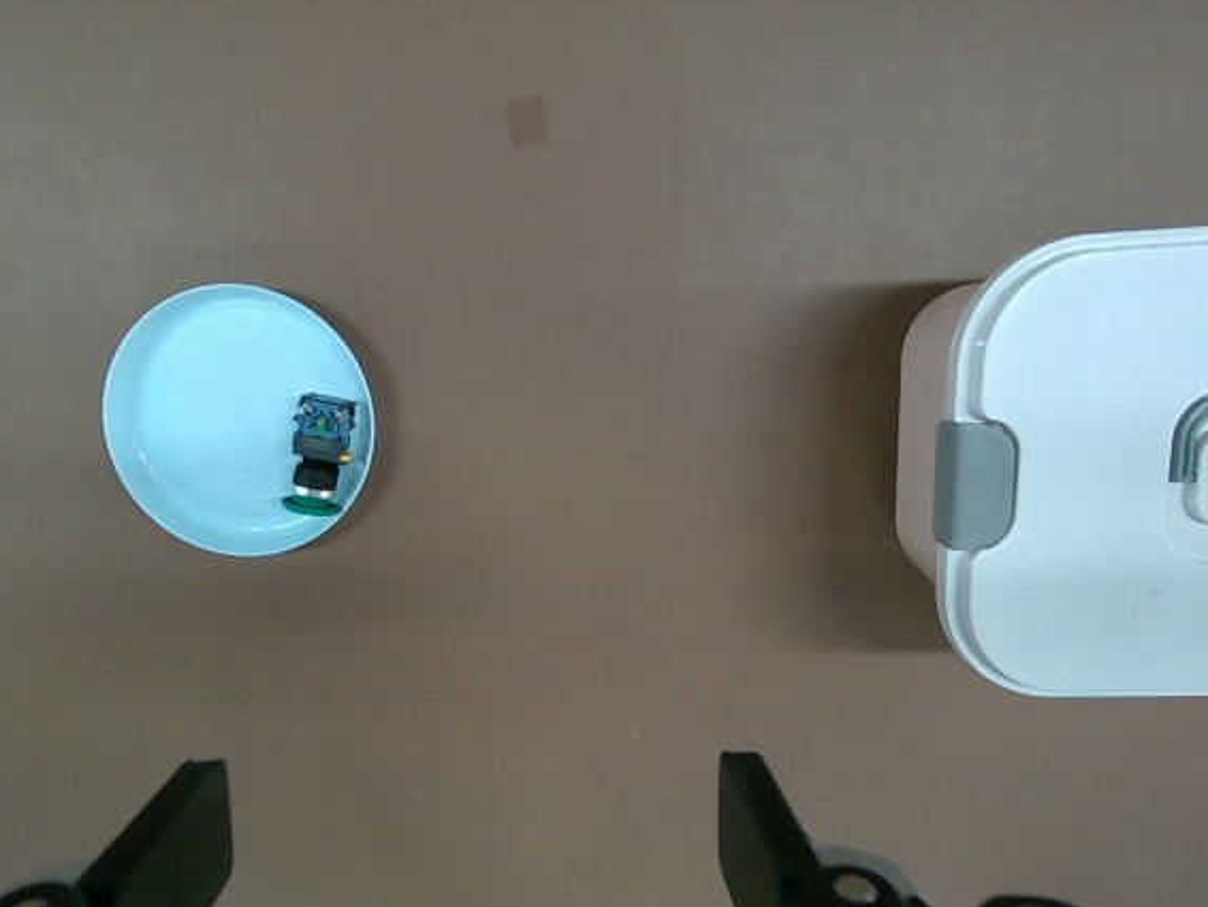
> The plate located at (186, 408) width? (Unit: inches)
approximately 7.2 in
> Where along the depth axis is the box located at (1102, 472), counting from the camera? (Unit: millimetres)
approximately 404 mm
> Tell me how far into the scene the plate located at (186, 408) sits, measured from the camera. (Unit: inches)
approximately 22.2 in
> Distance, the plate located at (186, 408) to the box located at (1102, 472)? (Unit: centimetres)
approximately 54.3 cm
